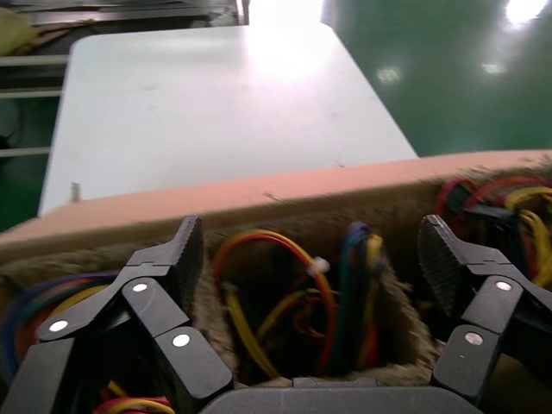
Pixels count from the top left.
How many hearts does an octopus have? Three hearts
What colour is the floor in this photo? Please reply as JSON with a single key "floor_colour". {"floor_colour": "green"}
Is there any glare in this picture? Yes, bright reflections towards the top
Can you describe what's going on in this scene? A black two-fingered gripper is held open over a cardboard box divided into compartments, with bundles of colourful wires inside. Behind the box is a plain white surface, and a shiny floor stretches into the background.
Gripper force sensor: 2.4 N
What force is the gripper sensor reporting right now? The gripper force sensor is reporting 2.4 N.
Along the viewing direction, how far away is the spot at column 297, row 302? 201 mm
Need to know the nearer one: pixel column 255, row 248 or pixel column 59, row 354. pixel column 59, row 354
